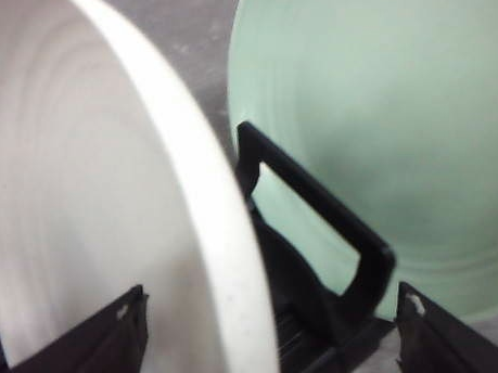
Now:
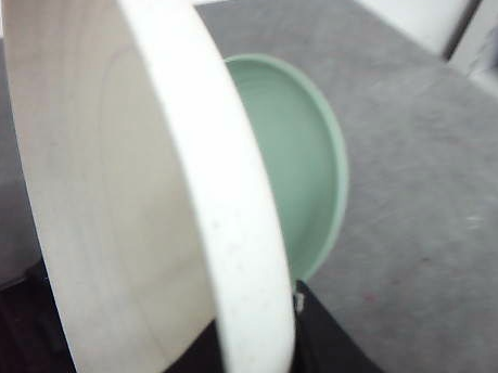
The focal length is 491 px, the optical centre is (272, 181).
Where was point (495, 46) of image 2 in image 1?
out of view
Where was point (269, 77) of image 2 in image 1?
out of view
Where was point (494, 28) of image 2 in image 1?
out of view
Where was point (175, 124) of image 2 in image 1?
moved
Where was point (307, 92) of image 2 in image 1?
out of view
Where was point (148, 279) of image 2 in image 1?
out of view
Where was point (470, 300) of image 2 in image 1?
out of view
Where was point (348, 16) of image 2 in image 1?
out of view
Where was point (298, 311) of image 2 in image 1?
on the gripper
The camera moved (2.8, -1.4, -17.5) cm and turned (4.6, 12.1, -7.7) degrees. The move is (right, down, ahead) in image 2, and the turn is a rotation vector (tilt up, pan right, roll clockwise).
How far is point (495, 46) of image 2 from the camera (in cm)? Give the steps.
Same point in image 1: out of view, so can't triangulate
Depth by eye ≈ 149.1 cm
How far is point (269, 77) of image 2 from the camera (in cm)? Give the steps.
Same point in image 1: out of view, so can't triangulate
Depth by eye ≈ 40.1 cm
